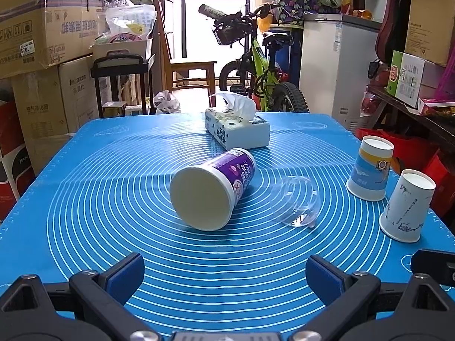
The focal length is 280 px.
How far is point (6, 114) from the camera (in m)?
0.769
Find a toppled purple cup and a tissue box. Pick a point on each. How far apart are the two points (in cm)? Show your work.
Toppled purple cup: at (213, 190), depth ≈ 30.2 cm
Tissue box: at (237, 126), depth ≈ 49.4 cm
Difference in the image plane ≈ 12.0 cm
Depth difference = 49.4 - 30.2 = 19.2 cm
Straight-line distance = √(difference in the image plane² + depth difference²) = √(12.0² + 19.2²) = 22.6 cm
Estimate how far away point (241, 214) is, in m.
0.360
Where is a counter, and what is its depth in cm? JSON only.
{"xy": [40, 216], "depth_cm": 34.0}
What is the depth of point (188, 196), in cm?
31.9
